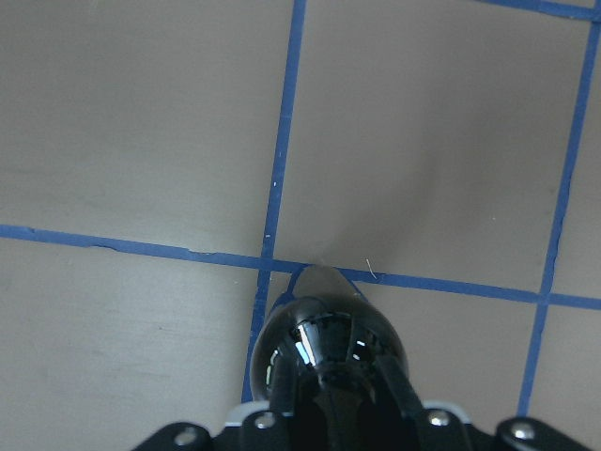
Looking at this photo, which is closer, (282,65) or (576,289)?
(282,65)

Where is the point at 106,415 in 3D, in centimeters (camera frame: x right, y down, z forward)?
(-16.8, 16.2, 36.7)

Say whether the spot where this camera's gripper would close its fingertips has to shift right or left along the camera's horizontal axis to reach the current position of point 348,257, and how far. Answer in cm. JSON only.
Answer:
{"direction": "right", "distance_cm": 2.5}

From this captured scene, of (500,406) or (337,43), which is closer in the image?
(337,43)

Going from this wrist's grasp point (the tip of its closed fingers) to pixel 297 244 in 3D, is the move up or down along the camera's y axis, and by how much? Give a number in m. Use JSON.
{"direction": "up", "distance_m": 0.042}

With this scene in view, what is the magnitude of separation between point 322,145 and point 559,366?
284 mm

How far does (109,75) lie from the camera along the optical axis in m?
0.343

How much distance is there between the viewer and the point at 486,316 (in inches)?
14.71

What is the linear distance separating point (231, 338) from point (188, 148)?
0.528 feet

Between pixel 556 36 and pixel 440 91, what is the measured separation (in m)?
0.106

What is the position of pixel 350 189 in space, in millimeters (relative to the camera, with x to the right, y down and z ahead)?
(38, -29, 359)

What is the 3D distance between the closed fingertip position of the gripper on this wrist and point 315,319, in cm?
3.6

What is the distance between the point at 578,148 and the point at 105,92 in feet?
1.283

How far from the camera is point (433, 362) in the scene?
37.5 centimetres

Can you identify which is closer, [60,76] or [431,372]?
[60,76]

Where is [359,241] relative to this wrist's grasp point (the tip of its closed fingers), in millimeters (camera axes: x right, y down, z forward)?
(34, -44, 203)

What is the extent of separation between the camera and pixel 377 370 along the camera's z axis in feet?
0.498

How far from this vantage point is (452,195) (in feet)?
1.191

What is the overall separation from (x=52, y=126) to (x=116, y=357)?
19.5 centimetres

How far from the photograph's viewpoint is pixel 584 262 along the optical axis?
0.373 meters

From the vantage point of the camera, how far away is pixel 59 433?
0.367 meters

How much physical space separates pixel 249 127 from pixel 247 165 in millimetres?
31

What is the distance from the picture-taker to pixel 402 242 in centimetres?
36.5

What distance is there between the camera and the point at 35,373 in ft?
1.185

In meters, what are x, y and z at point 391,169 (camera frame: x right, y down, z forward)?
(0.071, -0.045, 0.359)
